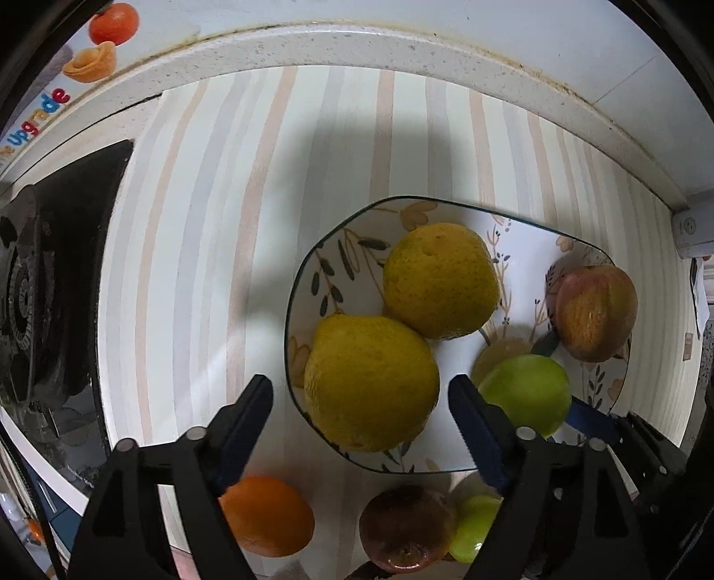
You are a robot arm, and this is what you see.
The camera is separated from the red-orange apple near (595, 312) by 4.6 inches.
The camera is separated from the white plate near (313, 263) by 5.4 inches.
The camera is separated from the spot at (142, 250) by 6.1 inches.
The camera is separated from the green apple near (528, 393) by 4.6 inches.
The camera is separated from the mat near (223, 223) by 6.3 inches.
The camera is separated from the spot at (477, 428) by 3.3 inches.
